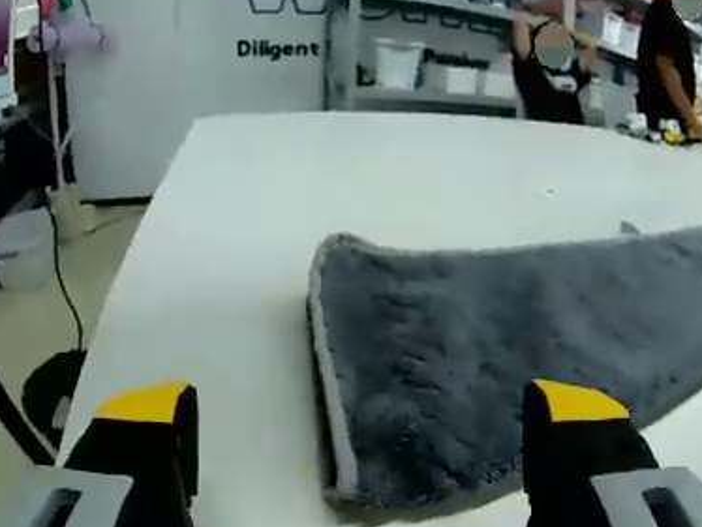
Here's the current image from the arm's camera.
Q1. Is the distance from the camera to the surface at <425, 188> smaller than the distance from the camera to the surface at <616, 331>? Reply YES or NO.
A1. NO

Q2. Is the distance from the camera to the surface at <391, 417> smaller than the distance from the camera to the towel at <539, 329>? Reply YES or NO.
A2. YES

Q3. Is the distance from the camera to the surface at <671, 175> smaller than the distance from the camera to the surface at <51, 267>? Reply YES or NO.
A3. YES

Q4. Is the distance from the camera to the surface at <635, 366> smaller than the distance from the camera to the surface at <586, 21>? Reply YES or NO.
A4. YES

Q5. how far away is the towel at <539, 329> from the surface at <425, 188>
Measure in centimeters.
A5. 27.2 cm

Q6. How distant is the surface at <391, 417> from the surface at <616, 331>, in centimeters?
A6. 15.8 cm

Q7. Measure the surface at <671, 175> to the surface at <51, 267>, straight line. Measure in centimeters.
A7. 232.0 cm

